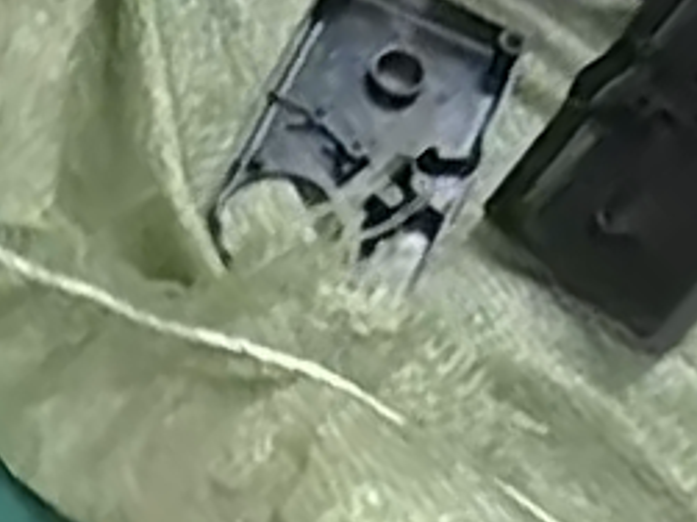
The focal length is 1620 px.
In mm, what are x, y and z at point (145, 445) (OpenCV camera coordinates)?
(-48, 44, 386)

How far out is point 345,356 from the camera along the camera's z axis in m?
0.376

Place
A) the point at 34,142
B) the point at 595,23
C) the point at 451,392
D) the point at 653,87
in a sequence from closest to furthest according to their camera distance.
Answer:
the point at 34,142
the point at 451,392
the point at 653,87
the point at 595,23

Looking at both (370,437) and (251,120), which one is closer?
(370,437)

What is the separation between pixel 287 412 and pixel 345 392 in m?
0.015

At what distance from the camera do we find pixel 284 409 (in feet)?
1.206

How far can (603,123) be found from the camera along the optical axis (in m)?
0.441

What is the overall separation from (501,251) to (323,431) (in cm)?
10.5

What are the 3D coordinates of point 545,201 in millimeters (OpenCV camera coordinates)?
(55, -17, 454)

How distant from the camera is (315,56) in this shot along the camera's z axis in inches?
17.96

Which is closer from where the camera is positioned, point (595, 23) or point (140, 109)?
point (140, 109)

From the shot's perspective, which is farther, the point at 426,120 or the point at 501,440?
the point at 426,120

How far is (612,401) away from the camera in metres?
0.428

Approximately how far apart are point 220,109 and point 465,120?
70mm

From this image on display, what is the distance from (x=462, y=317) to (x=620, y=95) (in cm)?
7.3

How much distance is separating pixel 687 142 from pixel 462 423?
0.343ft

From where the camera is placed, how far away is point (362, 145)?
0.443 m

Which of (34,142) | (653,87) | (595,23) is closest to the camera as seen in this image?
(34,142)

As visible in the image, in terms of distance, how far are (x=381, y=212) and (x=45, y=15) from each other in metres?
0.120

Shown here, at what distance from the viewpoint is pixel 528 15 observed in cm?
48.5

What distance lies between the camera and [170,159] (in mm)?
408

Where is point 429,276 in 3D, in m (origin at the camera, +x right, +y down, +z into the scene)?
(0.022, 0.004, 0.440)

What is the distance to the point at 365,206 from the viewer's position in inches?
17.10
